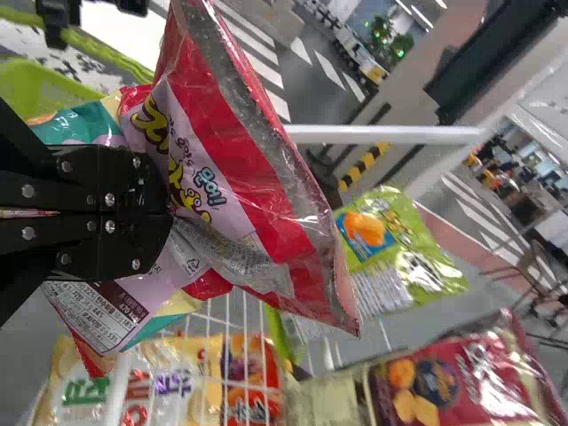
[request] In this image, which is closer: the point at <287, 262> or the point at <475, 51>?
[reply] The point at <287, 262>.
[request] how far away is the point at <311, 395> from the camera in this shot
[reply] Approximately 32.5 centimetres.
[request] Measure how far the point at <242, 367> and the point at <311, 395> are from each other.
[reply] Approximately 23.8 centimetres.
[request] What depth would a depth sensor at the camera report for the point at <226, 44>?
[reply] Approximately 12.3 centimetres.
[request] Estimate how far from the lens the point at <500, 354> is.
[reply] Approximately 28.1 centimetres.
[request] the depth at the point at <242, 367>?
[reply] Approximately 53.4 centimetres.
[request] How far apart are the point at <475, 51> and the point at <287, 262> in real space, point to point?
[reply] Approximately 242.4 centimetres.
